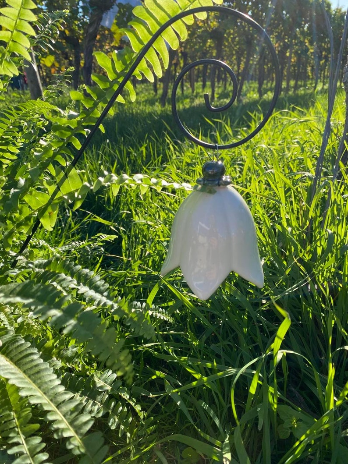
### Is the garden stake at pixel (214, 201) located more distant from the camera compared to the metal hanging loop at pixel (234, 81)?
No.

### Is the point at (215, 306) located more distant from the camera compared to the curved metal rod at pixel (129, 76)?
Yes.

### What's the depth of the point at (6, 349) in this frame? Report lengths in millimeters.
I'd say 520 millimeters.

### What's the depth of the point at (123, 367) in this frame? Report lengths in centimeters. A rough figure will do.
Roughly 51 centimeters from the viewpoint.

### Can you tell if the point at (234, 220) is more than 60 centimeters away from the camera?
No.

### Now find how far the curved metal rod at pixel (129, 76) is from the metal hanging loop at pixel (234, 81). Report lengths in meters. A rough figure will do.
About 0.12 meters apart.

